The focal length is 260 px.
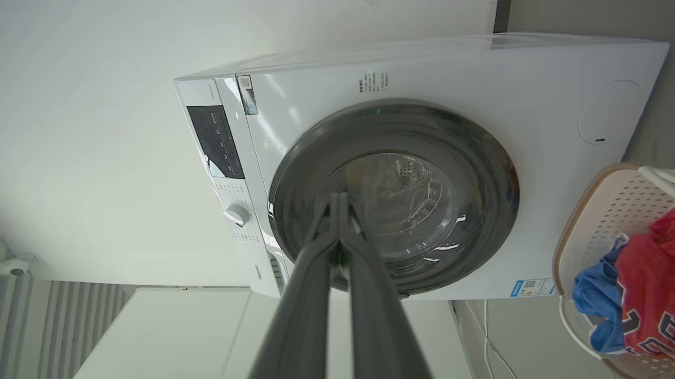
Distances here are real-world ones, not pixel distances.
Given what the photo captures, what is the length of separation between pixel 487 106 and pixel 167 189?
1.366m

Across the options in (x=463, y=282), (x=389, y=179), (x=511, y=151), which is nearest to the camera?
(x=511, y=151)

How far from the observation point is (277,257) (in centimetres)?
65.3

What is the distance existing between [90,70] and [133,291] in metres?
1.419

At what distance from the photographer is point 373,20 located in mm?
889

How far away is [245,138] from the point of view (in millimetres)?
490

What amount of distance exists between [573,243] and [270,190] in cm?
58.9

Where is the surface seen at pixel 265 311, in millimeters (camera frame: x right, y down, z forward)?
(-366, 662, 1382)

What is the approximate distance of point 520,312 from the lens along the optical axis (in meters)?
0.900

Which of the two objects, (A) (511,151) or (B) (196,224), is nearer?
(A) (511,151)

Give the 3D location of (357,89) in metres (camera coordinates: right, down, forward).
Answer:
(0.038, -0.161, 0.428)

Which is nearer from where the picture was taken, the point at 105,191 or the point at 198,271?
the point at 105,191

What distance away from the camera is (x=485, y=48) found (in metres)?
0.409

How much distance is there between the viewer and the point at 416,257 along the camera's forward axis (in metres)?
0.633

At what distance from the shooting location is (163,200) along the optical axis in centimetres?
130.1

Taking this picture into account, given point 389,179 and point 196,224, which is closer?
point 389,179

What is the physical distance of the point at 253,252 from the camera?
659 millimetres

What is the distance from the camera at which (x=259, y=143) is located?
1.615 ft

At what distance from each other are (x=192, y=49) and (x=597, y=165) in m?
1.226

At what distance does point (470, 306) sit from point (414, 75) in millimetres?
1333

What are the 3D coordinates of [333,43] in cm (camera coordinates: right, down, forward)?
(-0.4, -51.1, 92.6)

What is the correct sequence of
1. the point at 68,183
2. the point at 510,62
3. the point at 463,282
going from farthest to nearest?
the point at 68,183
the point at 463,282
the point at 510,62

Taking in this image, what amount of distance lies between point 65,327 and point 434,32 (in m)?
2.817
